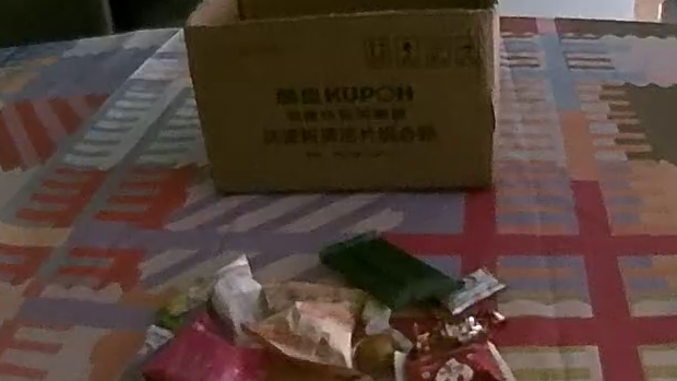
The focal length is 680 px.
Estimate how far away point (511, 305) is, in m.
0.430
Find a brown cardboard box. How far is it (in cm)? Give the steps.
Pixel: (329, 78)
Opposite edges: (193, 83), (496, 73)
Span in the image = √((496 − 193)² + (83 − 73)²) = 303 px
Actual span ≈ 22.7 cm
Distance = focal length × actual span / span in the image = 680 × 22.7 / 303 = 50.9 cm
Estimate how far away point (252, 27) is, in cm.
45.4
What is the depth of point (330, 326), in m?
0.376
